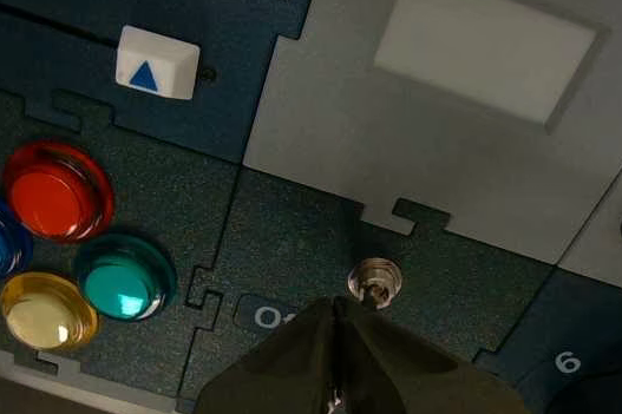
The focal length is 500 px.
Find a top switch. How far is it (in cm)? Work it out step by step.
Pixel: (155, 58)
Edge pixels: (117, 53), (195, 74)
Apparent size = sqrt((195 - 117)^2 + (74 - 53)^2) = 81 px
Real size: about 1.9 cm
Distance from the camera = focal length * real size / apparent size = 500 * 1.9 / 81 = 11.7 cm
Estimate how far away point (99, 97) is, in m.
0.138
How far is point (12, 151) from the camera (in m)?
0.148
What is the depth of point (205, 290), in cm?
16.7
